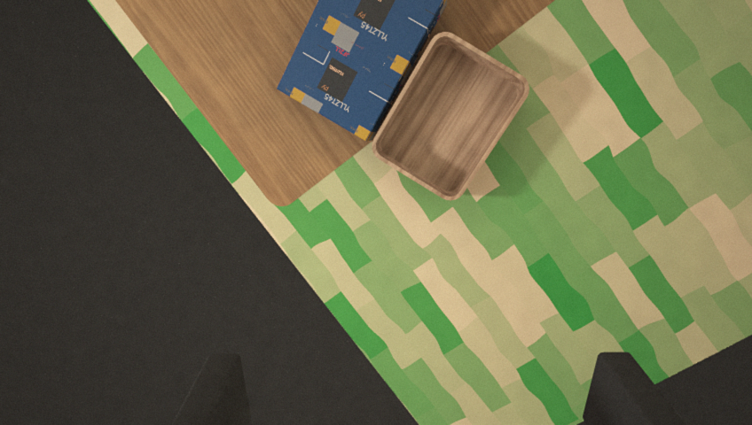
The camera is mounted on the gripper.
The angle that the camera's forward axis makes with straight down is 14 deg.
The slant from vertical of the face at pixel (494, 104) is 90 deg.
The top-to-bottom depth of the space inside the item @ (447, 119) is 29 millimetres.
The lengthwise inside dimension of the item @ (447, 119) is 95 millimetres.
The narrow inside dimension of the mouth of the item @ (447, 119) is 71 millimetres.
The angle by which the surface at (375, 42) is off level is 0 deg.
